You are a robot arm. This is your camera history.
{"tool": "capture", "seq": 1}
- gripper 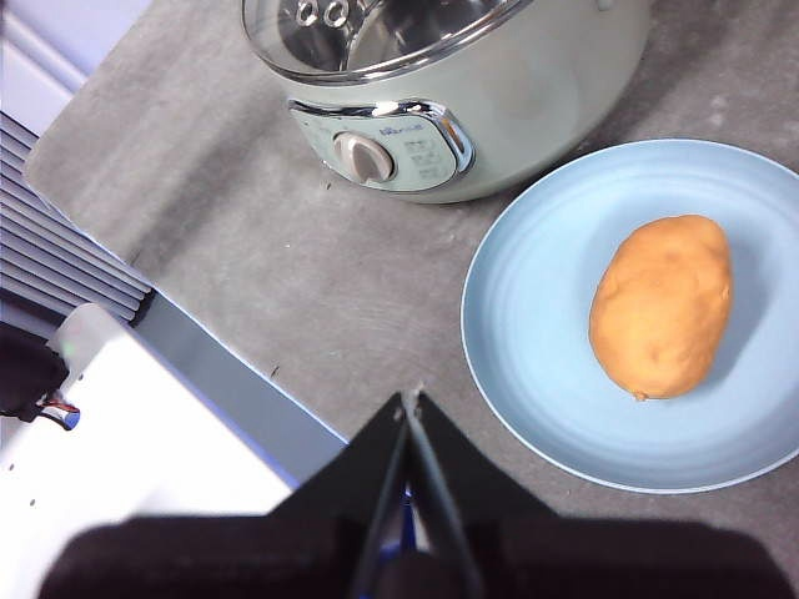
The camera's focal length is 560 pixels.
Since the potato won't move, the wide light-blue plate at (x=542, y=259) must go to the right in the image to meet it.
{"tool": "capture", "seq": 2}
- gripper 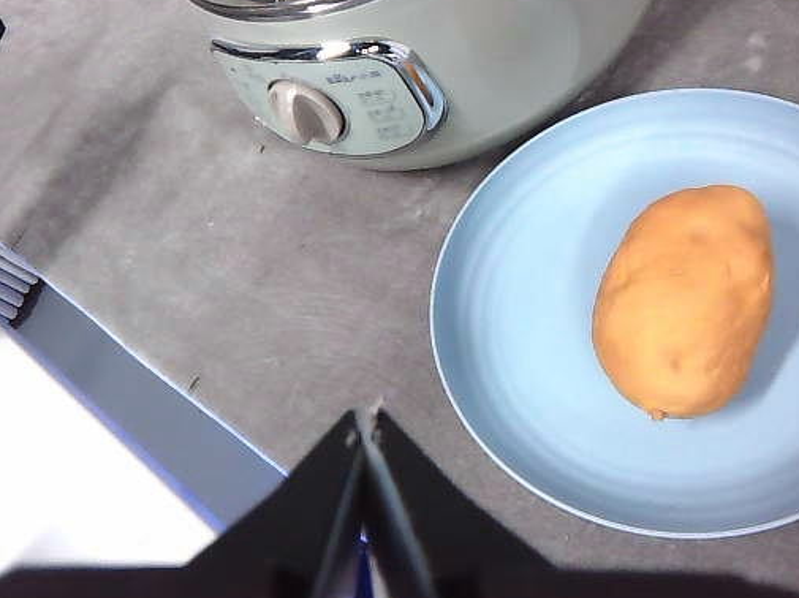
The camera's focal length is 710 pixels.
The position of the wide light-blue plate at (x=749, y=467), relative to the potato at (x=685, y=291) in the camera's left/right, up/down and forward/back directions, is 3.2cm to the right, 6.8cm down and 1.8cm forward.
